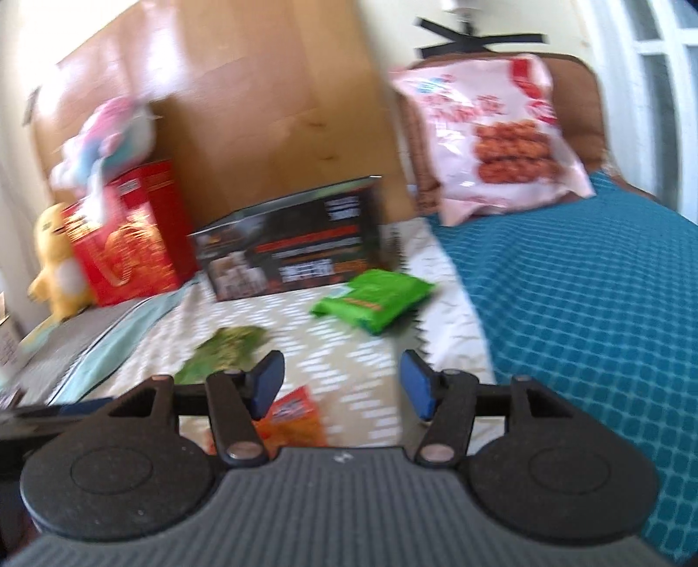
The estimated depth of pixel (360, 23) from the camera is 36.7 cm.
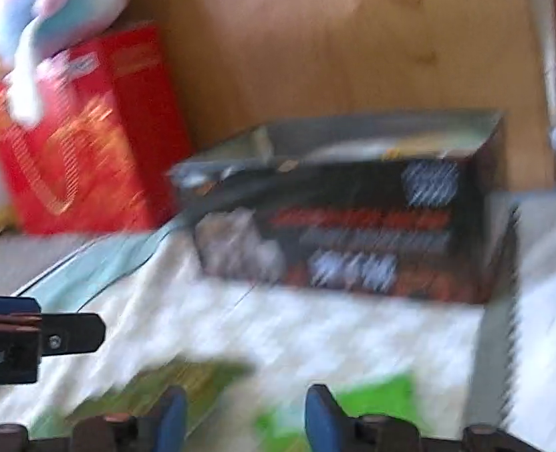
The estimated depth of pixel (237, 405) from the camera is 22.3 cm.
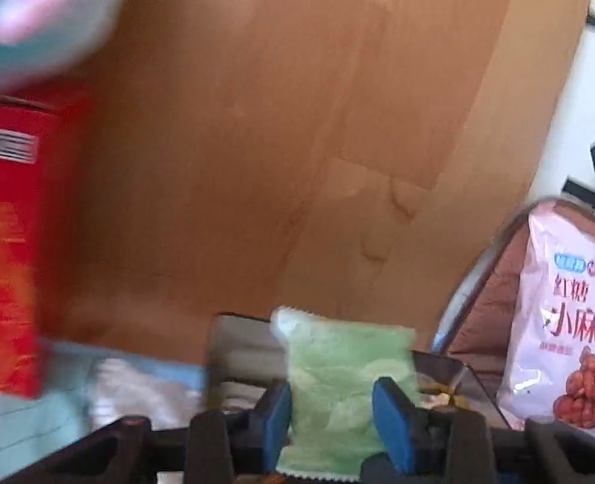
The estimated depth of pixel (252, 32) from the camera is 28.4 cm.
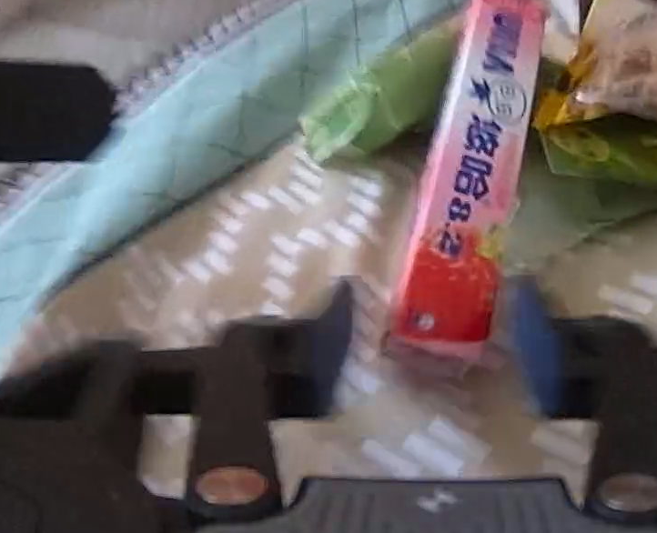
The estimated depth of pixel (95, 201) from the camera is 25.1 cm.
